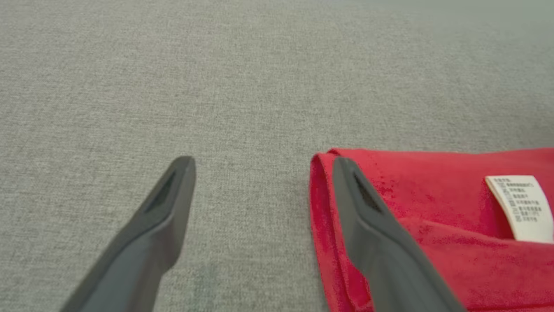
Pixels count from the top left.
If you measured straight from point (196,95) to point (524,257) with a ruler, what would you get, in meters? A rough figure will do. 0.18 meters
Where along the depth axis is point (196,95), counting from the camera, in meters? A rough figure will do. 0.21 meters
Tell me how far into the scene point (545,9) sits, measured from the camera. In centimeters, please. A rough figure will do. 69 centimeters
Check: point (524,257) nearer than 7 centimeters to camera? no
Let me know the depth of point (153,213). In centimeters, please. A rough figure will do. 8 centimeters
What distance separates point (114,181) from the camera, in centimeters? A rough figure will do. 16 centimeters
